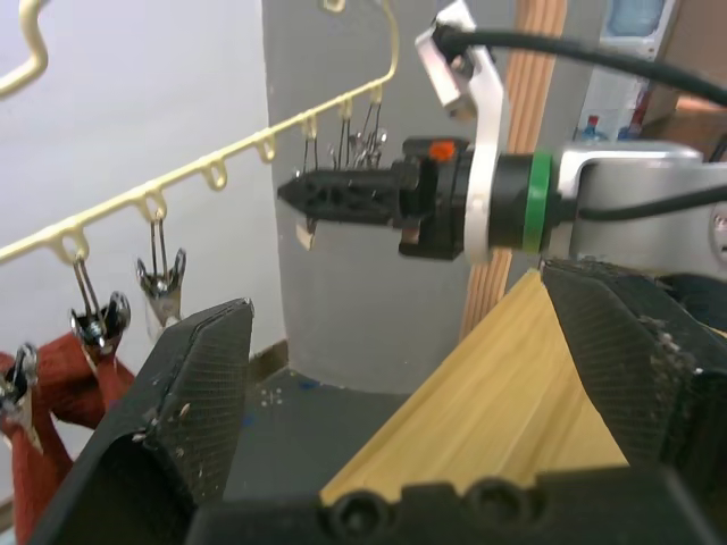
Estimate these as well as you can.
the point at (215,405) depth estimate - 8 cm.
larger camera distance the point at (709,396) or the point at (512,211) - The point at (512,211).
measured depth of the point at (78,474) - 6 cm.
